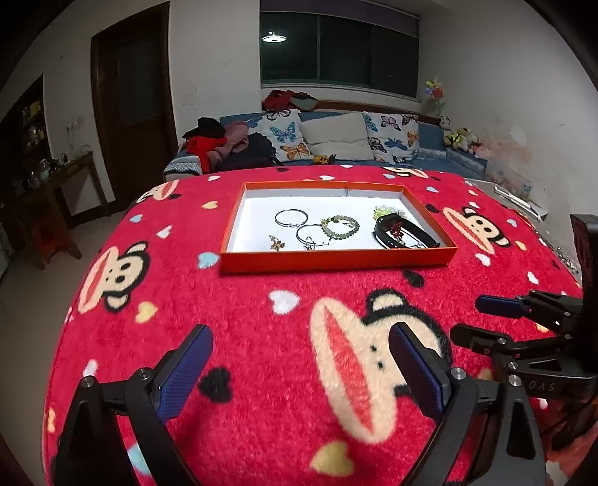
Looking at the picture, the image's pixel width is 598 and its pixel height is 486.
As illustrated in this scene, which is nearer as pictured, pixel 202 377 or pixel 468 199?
pixel 202 377

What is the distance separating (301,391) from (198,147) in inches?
57.70

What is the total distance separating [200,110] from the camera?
1542 mm

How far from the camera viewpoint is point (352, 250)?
24.2 centimetres

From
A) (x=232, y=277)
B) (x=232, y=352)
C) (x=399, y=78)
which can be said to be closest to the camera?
(x=232, y=352)

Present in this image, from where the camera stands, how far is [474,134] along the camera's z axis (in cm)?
150.8

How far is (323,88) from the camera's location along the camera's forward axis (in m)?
1.98

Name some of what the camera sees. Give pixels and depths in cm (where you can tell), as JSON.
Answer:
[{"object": "blanket", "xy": [262, 337], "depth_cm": 19.7}, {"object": "green bead bracelet", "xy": [340, 226]}, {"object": "black band", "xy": [406, 233]}, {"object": "sofa", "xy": [435, 138], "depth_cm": 182.2}, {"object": "orange tray", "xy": [336, 262], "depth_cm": 25.3}, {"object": "small gold charm", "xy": [277, 243], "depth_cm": 29.5}]

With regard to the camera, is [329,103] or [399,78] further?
[399,78]

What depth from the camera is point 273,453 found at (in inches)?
4.73

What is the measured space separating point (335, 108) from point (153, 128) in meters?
1.77

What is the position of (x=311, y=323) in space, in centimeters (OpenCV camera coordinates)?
(1.2, 6.0, 20.9)

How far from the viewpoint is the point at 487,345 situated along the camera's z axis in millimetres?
112

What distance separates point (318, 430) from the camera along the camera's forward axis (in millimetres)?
134

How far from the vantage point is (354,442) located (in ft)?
0.41

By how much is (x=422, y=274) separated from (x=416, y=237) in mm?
75

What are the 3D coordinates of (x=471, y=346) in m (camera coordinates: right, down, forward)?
(0.132, 0.067, 0.131)

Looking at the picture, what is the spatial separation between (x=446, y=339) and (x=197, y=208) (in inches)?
16.72
